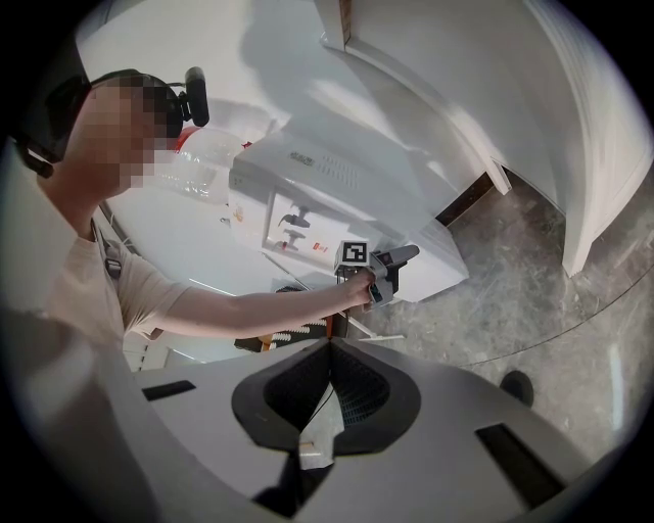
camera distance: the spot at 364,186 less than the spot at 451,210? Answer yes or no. yes
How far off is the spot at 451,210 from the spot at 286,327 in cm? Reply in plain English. Roughly 81.3 centimeters.
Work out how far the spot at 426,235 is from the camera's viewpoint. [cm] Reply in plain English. I'd estimate 44.2 centimeters.
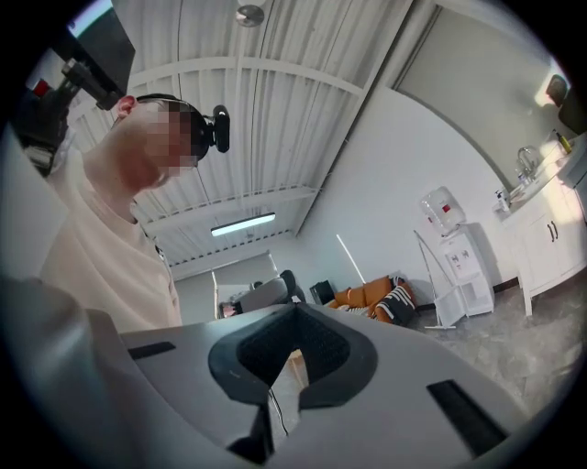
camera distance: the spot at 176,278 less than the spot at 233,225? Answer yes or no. no
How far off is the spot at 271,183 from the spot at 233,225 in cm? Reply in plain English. Roughly 100.7 centimeters.
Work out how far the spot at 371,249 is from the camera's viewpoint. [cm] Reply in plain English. I'd estimate 213.1 centimeters.
